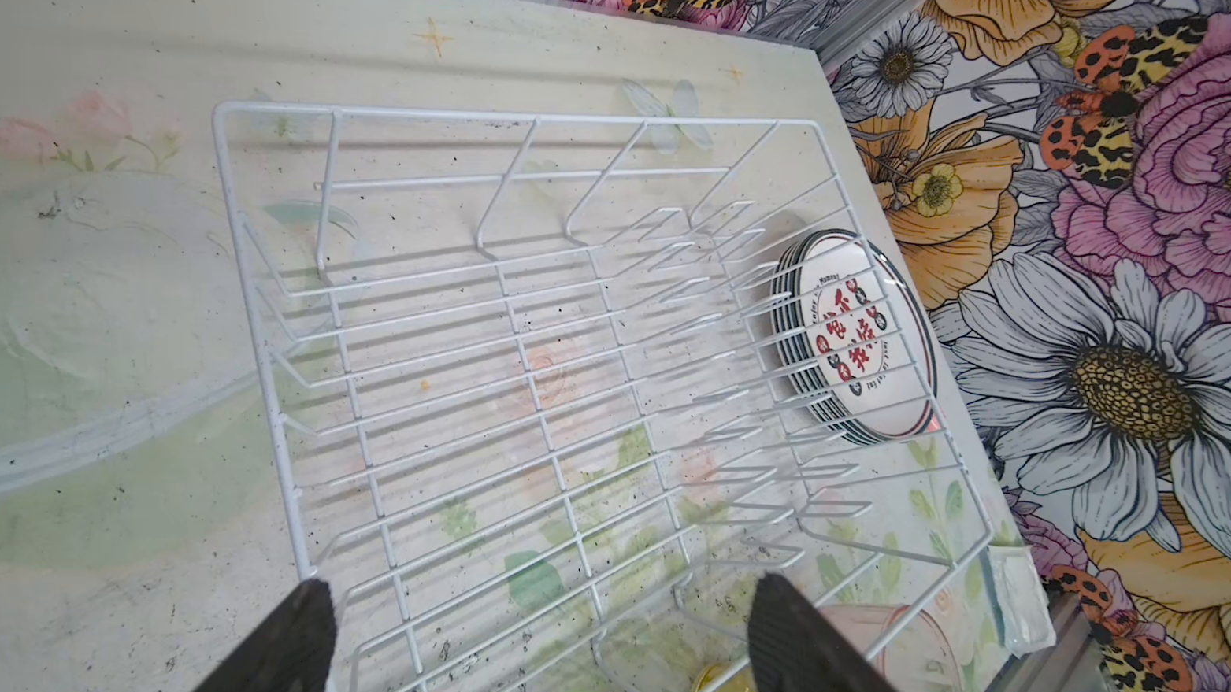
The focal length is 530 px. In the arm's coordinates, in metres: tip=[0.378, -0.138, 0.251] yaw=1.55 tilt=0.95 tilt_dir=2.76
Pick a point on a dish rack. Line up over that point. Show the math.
Dish rack: pixel (557, 452)
Spot straight below the gripper: (345, 571)
Error right in the picture ~ 0.129 m
Error up in the picture ~ 0.068 m
Picture right, in the arm's axes = (cos(yaw), sin(yaw)) = (cos(1.55), sin(1.55)) = (0.021, 1.000)
Picture up, in the arm's axes = (-sin(yaw), cos(yaw)) = (-1.000, 0.021)
Move = error right * picture right + error up * picture up = 0.129 * (0.021, 1.000) + 0.068 * (-1.000, 0.021) = (-0.065, 0.130) m
Goal = tip + move = (0.378, -0.138) + (-0.065, 0.130) = (0.313, -0.008) m
Length of the move = sqrt((-0.065)**2 + 0.130**2) = 0.145 m
Lined up already (within 0.02 m)? 0.145 >= 0.02, so no
